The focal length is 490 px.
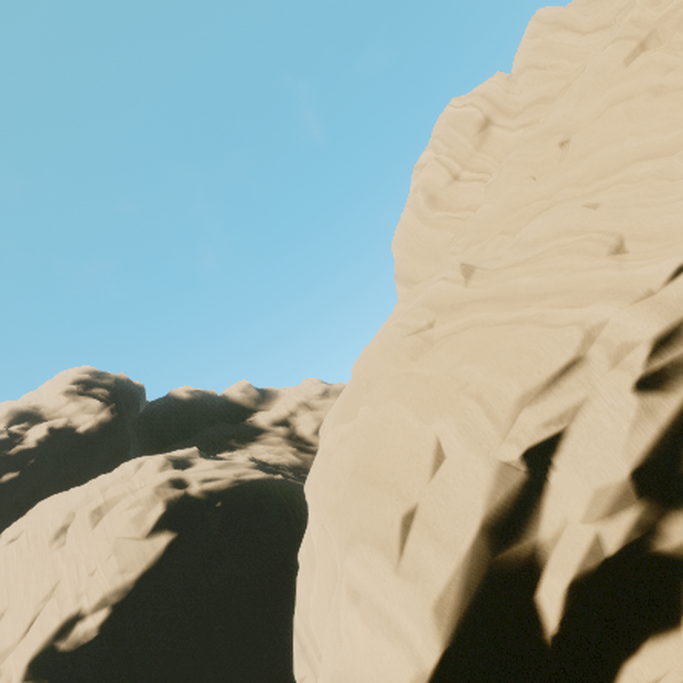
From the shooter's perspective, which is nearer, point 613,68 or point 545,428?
point 545,428

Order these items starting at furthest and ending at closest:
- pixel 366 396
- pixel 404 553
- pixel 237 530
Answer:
1. pixel 237 530
2. pixel 366 396
3. pixel 404 553

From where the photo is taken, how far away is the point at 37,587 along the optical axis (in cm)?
4379

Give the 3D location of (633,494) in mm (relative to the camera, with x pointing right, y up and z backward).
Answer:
(4651, -2447, -7730)

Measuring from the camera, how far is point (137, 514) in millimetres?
46125

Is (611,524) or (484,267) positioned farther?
(484,267)

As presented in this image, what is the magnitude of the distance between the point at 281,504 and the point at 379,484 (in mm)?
46795

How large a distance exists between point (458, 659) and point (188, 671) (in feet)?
134

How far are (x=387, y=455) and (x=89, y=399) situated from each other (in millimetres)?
72846

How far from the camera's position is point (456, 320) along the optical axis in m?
11.4

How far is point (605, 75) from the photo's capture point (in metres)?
16.9

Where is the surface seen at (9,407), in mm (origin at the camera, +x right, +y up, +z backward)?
(-45953, -9199, -68616)

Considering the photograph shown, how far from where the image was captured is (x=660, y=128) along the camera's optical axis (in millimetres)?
13326

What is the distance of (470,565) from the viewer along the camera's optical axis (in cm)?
839

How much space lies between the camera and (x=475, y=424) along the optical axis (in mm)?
9067

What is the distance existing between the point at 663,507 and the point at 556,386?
2462mm

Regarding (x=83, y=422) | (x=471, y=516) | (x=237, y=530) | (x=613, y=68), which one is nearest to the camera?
(x=471, y=516)

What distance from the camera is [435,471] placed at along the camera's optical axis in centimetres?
941

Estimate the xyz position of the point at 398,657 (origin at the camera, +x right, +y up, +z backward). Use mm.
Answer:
(1008, -5571, -8557)

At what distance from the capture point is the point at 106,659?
38925 mm

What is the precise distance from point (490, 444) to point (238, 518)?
45903mm

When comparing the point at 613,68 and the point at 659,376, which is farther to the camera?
the point at 613,68

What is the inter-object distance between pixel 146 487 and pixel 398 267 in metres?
39.0
